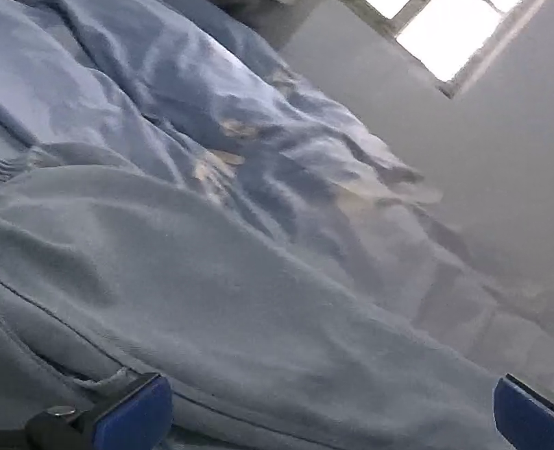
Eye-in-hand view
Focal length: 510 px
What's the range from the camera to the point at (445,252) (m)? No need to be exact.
0.98m
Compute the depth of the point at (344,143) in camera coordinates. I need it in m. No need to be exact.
1.00m
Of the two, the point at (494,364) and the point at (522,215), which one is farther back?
The point at (522,215)
